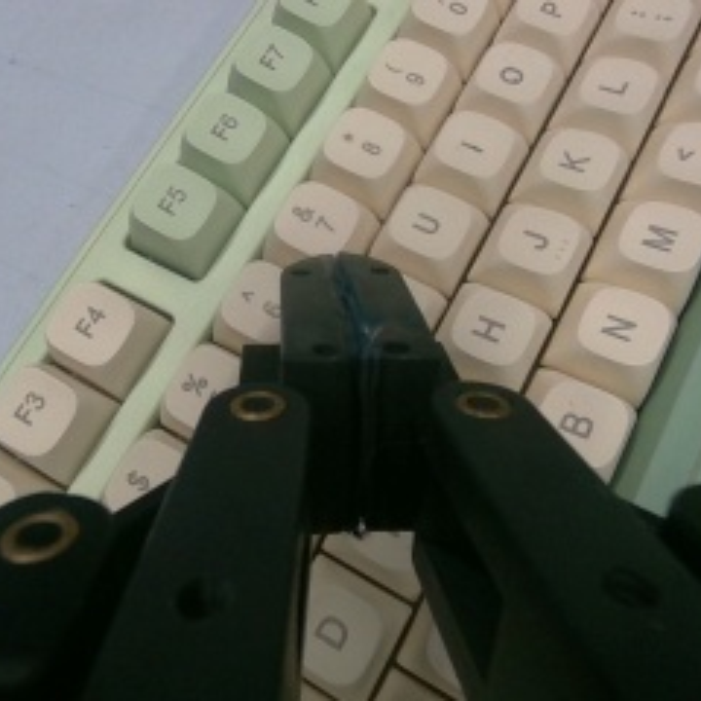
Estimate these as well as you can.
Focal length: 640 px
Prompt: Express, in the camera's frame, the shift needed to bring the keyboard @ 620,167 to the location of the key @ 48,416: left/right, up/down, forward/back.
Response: Left 10.5 centimetres, down 4.6 centimetres and back 0.6 centimetres.

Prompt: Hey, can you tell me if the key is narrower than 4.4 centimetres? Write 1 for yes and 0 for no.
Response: 1

